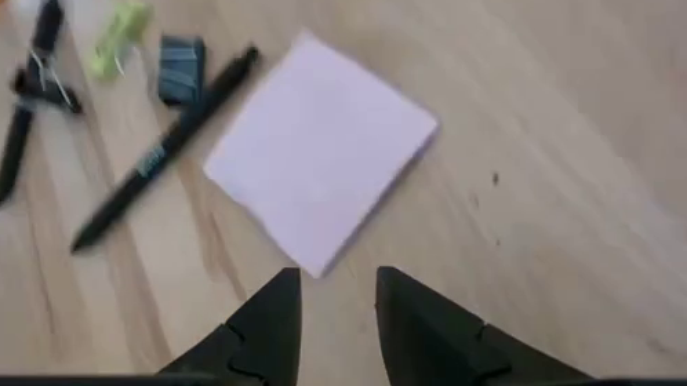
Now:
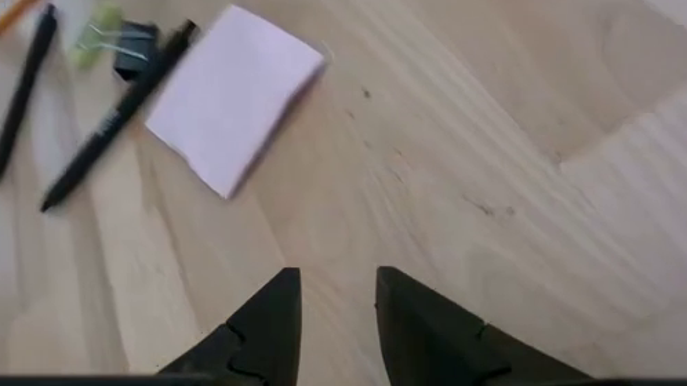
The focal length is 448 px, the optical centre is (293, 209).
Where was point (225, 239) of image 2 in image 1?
[317, 322]
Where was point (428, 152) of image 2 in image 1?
[576, 262]
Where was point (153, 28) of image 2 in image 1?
[201, 46]
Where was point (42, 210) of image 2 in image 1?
[72, 251]
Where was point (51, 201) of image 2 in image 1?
[83, 242]
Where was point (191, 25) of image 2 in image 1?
[252, 51]
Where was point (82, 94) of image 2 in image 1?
[107, 110]
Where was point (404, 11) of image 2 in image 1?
[541, 81]
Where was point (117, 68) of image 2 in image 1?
[162, 94]
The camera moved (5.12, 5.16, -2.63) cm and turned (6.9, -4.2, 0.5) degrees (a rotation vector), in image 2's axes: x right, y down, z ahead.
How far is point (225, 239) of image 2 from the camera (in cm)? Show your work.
Same point in image 1: (317, 322)
Lens distortion: small
Corrected for the turn = (317, 322) rotated by (-6.9, 4.2, -0.5) degrees = (353, 382)
Parallax in y = 382 - 239 = 143 px
Pixels from centre = 382 - 209 = 173 px
Depth = (focal length * move down - pixels from centre * move ahead) / parallax = (448 * 5.16 - 173 * (-2.63)) / 143 = (2311.68 - (-454.99)) / 143 = 2766.67 / 143 = 19.3 cm
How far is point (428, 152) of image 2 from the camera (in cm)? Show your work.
Same point in image 1: (576, 262)
Lens distortion: small
Corrected for the turn = (576, 262) rotated by (-6.9, 4.2, -0.5) degrees = (632, 319)
Parallax in x = 632 - 428 = 204 px
Pixels from centre = 632 - 293 = 339 px
Depth = (focal length * move right - pixels from centre * move ahead) / parallax = (448 * 5.12 - 339 * (-2.63)) / 204 = (2293.76 - (-891.57)) / 204 = 3185.33 / 204 = 15.6 cm
